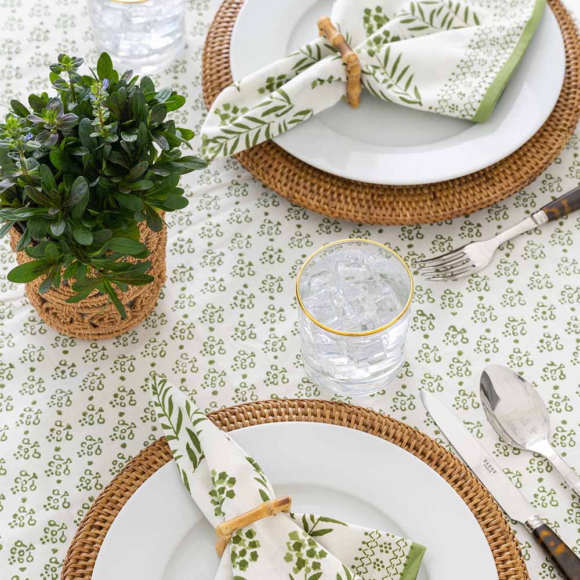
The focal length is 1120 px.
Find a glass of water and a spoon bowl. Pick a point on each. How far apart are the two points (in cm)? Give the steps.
Glass of water: at (354, 315), depth ~ 78.8 cm
Spoon bowl: at (513, 407), depth ~ 79.1 cm
Difference across the image ~ 13.0 cm
Depth difference = 79.1 - 78.8 = 0.3 cm
Distance = sqrt(difference across the image**2 + depth difference**2) = sqrt(13.0**2 + 0.3**2) = 13.0 cm
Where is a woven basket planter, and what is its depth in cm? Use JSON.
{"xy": [94, 305], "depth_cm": 78.2}
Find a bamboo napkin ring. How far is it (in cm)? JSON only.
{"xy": [347, 60], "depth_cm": 88.5}
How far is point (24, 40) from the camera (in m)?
1.010
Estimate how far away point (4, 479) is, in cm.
78.3
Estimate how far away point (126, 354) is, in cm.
83.5
